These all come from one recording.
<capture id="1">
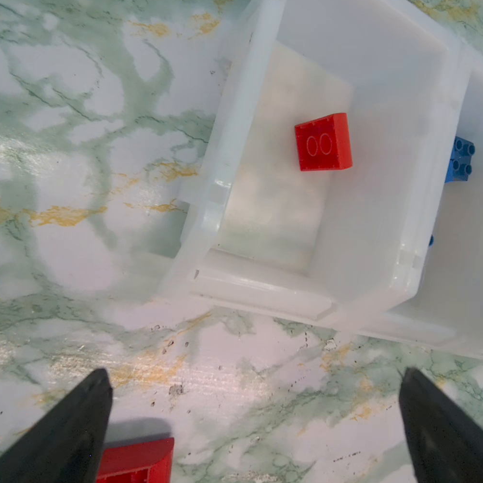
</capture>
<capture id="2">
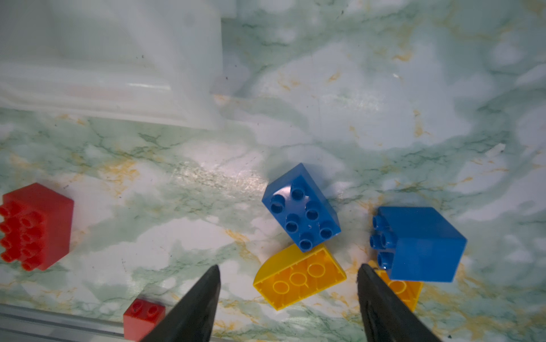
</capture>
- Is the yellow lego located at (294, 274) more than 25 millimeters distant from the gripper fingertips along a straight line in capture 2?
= Yes
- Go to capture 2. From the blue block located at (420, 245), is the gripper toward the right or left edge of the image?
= left
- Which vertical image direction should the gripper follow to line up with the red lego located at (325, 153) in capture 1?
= up
